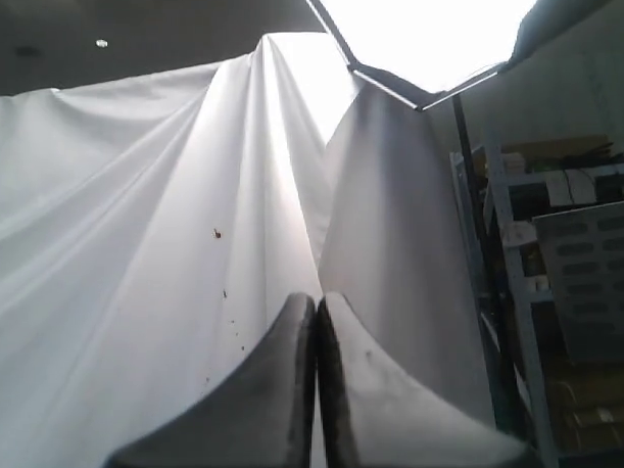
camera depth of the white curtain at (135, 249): 942 millimetres.
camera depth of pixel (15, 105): 1072 millimetres.
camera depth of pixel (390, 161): 1012 millimetres.
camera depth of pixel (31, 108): 1069 millimetres.
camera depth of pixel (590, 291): 940 millimetres.
